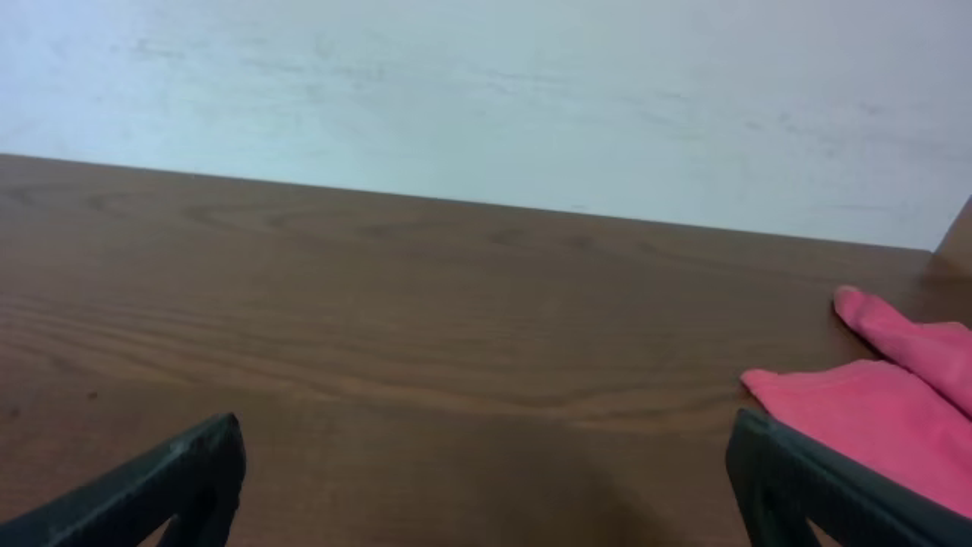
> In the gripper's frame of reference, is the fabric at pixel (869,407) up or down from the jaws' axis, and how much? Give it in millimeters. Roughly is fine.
down: 160 millimeters
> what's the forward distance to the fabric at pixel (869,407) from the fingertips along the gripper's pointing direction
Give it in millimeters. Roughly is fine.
about 204 millimeters
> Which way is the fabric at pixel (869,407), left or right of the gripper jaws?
right
